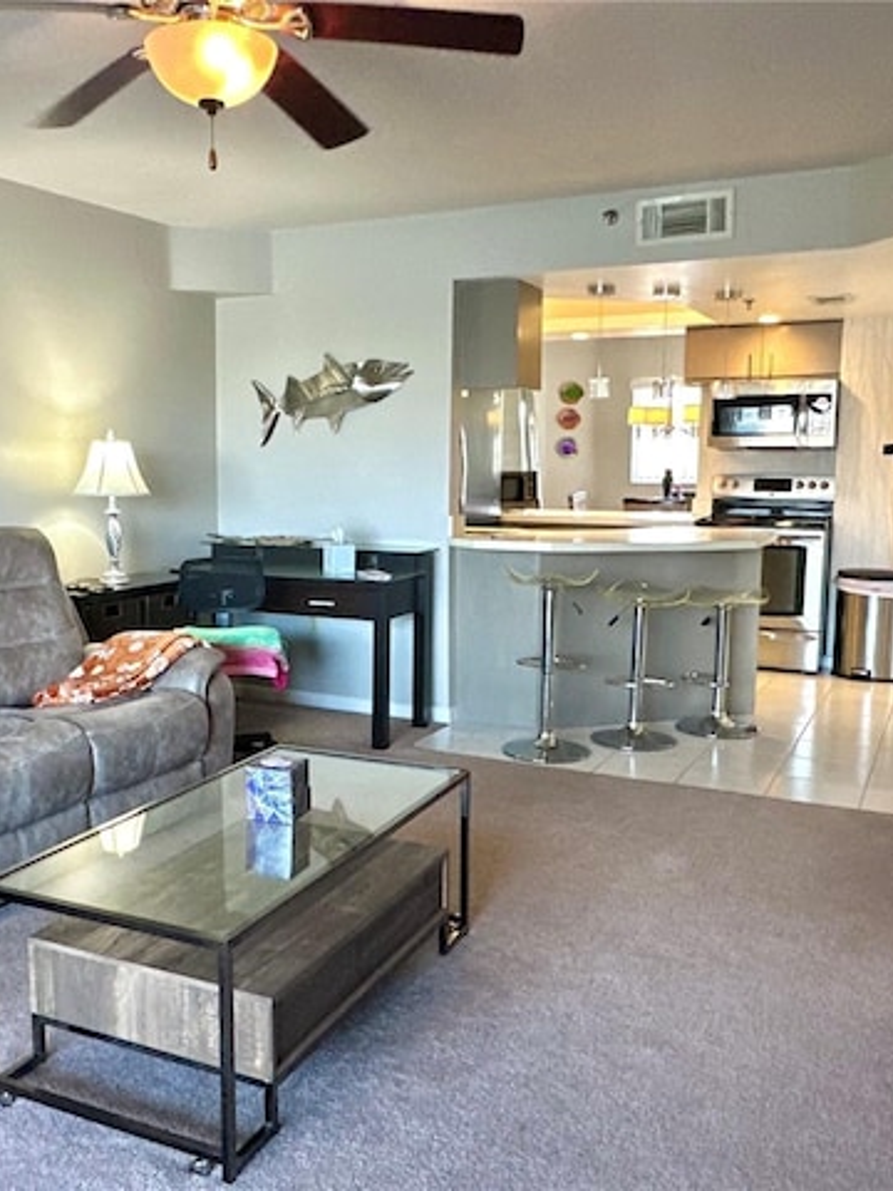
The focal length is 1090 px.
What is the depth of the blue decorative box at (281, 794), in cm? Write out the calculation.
Edges: (277, 756), (277, 824)
True size ≈ 15.8 cm
Size in pixels = 824 - 756 = 68 px
Depth = focal length × true size / size in pixels = 1090 × 15.8 / 68 = 253.3 cm
